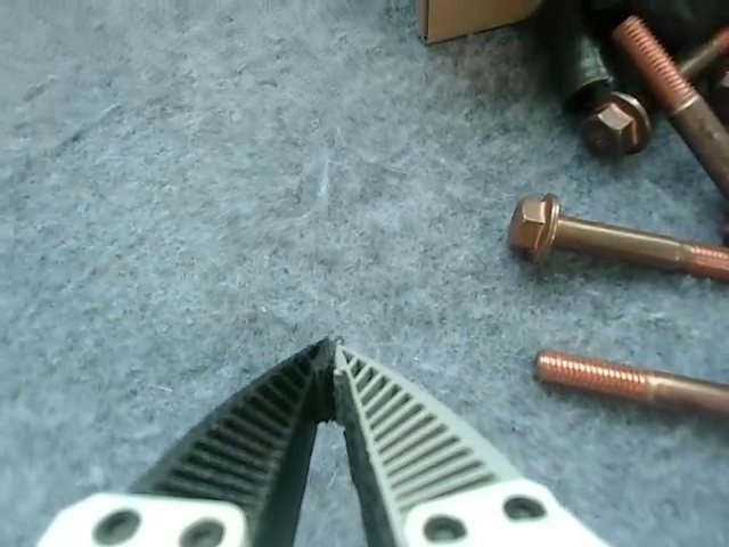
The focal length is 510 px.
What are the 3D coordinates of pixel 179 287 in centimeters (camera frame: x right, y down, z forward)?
(-6.0, 0.5, 16.9)

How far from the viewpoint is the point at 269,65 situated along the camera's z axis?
18.4cm

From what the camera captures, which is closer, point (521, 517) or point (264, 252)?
point (521, 517)

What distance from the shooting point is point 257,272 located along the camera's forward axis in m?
0.167

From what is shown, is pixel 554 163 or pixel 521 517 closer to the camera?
pixel 521 517

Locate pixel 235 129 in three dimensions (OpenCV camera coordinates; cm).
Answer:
(-4.5, -5.0, 18.0)

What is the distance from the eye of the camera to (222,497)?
0.264 feet

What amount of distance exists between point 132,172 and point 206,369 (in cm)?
7.5

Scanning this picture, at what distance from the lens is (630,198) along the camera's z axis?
0.522 ft

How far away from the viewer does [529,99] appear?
0.558 feet

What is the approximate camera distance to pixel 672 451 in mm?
142

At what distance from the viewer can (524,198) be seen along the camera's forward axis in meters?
0.150

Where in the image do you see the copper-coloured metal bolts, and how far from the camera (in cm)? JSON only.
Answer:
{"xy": [615, 239], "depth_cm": 14.9}

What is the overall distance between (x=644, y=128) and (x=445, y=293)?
0.075 meters

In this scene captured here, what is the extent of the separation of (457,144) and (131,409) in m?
0.134

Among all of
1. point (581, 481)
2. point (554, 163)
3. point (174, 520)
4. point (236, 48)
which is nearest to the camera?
point (174, 520)

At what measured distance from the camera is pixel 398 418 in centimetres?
10.0
